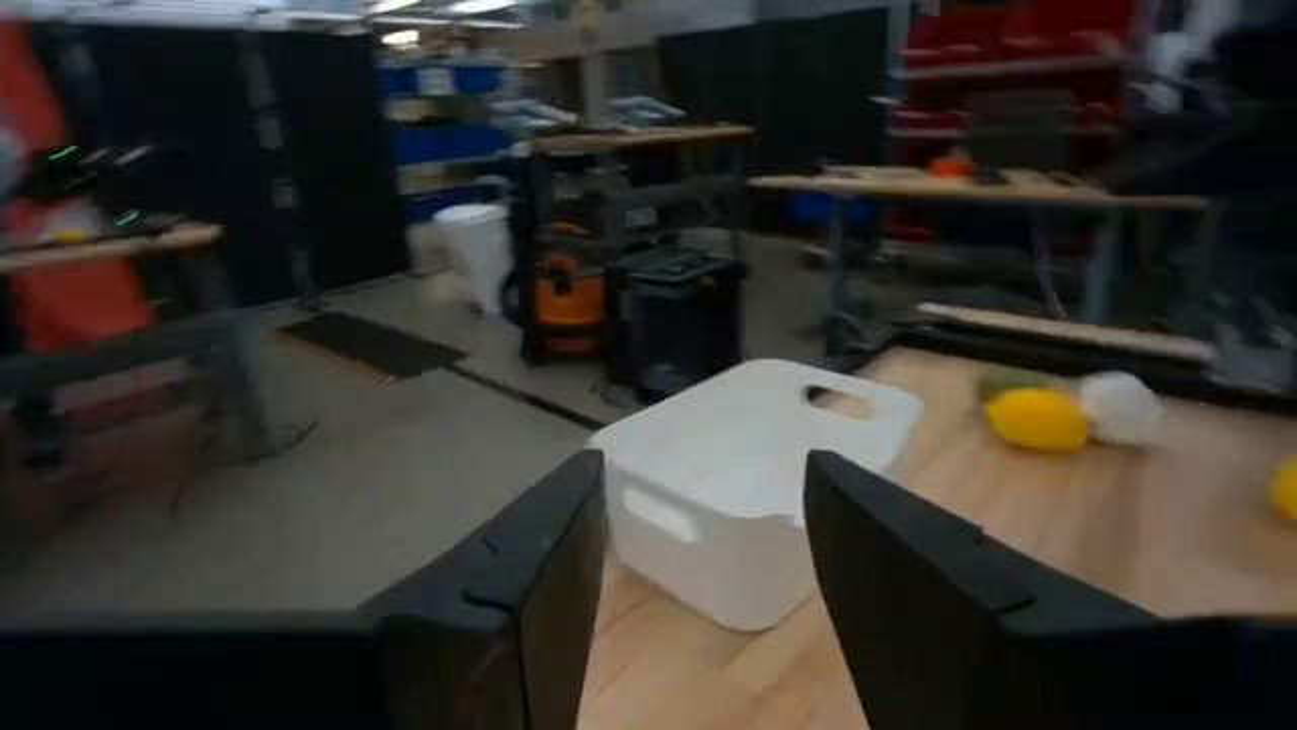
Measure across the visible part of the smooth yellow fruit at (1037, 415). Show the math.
True size ≈ 4.6 cm
Edge pixels: (1037, 390), (1037, 449)
Size in pixels = 449 - 390 = 59 px
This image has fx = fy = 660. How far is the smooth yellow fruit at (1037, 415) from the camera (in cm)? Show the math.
Depth = focal length * true size / size in pixels = 660 * 4.6 / 59 = 51.5 cm
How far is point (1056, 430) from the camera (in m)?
0.501
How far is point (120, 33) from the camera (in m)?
3.466
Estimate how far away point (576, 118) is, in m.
3.909
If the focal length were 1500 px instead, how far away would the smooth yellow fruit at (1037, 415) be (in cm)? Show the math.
Depth = focal length * true size / size in pixels = 1500 * 4.6 / 59 = 116.9 cm
